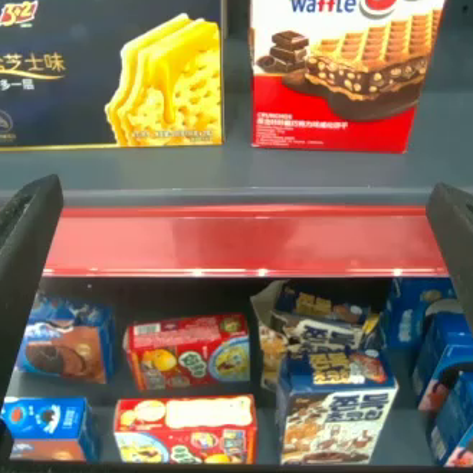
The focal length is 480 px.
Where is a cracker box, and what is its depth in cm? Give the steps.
Position in the image: (199, 430)
Opposite edges: (114, 429), (256, 429)
Size in pixels = 256 - 114 = 142 px
True size ~ 15.0 cm
Distance = focal length * true size / size in pixels = 480 * 15.0 / 142 = 50.7 cm
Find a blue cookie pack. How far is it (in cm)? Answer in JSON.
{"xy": [49, 423], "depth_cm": 50.8}
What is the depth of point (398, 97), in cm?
28.2
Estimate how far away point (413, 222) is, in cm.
26.7
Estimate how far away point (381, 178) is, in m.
0.285
